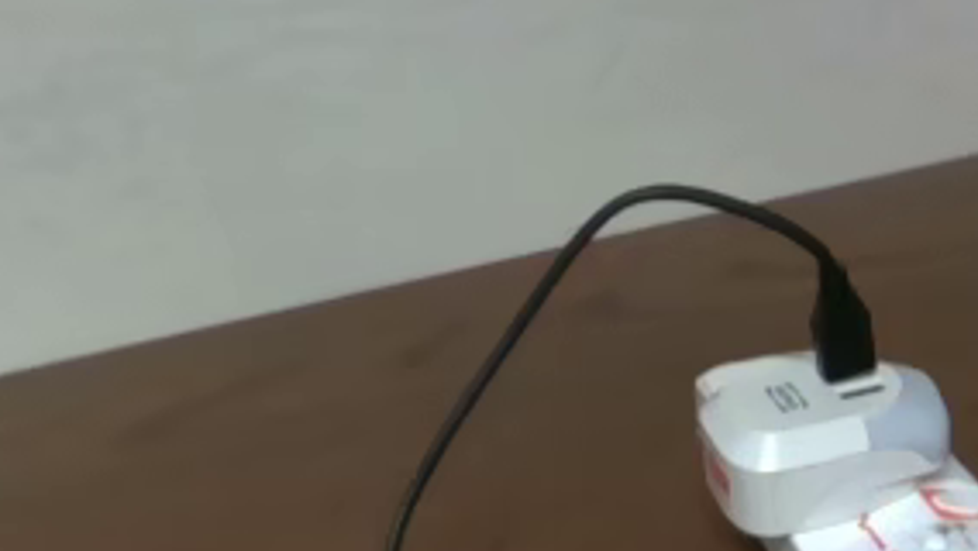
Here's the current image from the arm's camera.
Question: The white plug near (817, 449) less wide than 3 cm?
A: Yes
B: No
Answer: B

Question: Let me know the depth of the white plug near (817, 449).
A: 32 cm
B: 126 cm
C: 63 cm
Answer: A

